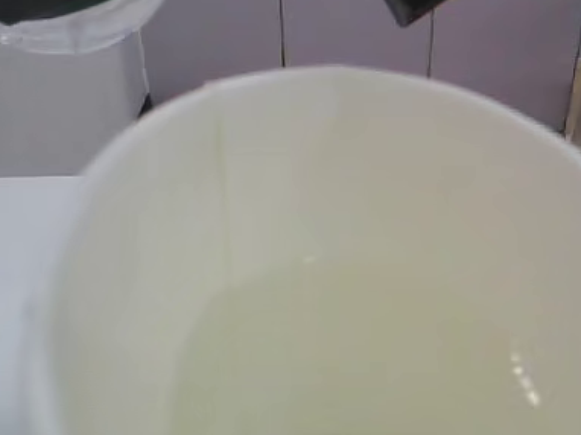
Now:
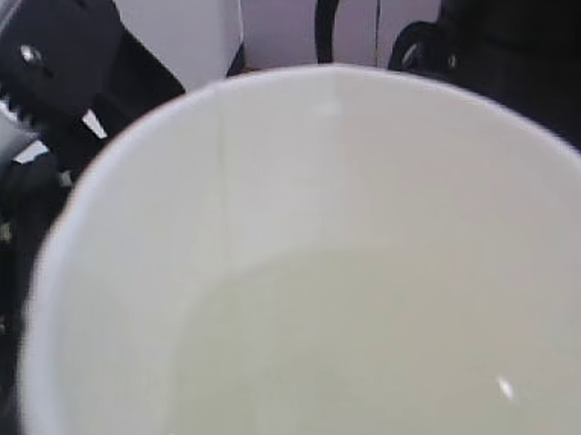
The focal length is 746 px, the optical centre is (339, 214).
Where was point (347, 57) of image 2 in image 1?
hidden
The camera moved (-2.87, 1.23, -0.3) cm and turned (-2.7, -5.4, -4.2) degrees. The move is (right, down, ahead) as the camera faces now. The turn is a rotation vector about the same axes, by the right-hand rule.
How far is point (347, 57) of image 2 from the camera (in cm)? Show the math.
Same point in image 1: hidden, so can't triangulate
Depth ≈ 207.3 cm
